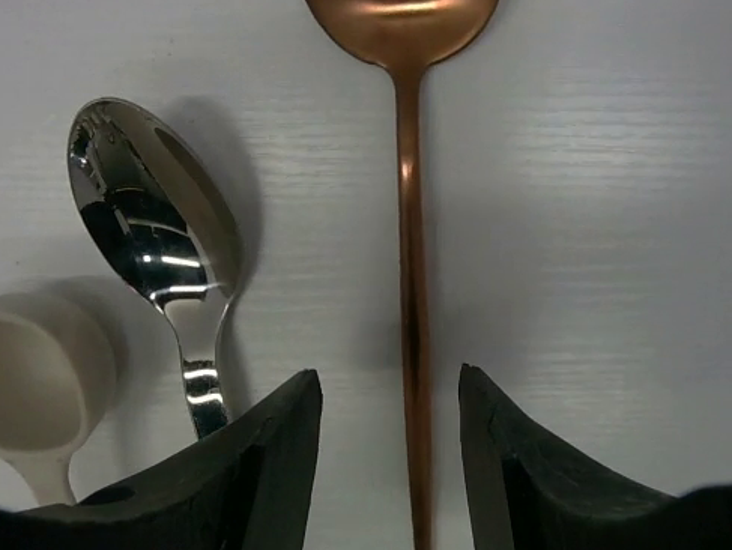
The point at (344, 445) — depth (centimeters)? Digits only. 18.4
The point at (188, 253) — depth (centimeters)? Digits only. 15.3
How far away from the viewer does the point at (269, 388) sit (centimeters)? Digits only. 18.2
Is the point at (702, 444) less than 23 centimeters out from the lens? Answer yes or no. Yes.
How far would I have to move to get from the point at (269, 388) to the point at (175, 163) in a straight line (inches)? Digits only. 2.9
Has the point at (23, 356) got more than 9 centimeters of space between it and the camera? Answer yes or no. Yes.
